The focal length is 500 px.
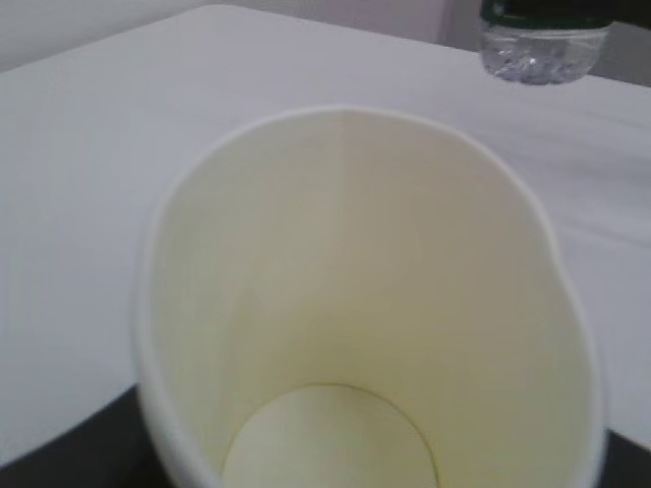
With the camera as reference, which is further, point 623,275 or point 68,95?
point 68,95

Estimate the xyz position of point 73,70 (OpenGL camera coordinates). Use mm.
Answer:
(-213, 133, -428)

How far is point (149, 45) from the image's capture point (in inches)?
19.59

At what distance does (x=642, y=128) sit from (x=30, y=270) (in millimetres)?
442

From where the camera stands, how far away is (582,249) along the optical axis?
275 mm

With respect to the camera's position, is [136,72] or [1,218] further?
[136,72]

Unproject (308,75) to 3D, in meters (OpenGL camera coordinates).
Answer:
(-0.016, 0.140, -0.461)

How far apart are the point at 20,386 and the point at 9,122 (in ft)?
0.759

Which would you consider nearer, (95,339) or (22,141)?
(95,339)

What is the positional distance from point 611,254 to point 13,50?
0.472 metres

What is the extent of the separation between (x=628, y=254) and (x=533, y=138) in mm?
138

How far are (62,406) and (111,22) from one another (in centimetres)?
44.3

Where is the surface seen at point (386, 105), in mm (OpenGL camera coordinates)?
(50, 102, -419)

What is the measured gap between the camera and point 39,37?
44.2cm

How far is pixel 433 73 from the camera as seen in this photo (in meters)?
0.490

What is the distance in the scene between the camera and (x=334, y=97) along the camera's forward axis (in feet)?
1.396

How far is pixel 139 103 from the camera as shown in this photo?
38.6 cm

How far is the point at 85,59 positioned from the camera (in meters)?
0.450

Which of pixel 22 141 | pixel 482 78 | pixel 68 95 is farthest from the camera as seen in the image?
pixel 482 78

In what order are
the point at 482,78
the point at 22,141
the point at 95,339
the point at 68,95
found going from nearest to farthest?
the point at 95,339 → the point at 22,141 → the point at 68,95 → the point at 482,78

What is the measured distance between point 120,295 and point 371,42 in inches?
17.21

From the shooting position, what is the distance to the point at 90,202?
278 millimetres

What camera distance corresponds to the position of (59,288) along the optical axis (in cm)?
22.4
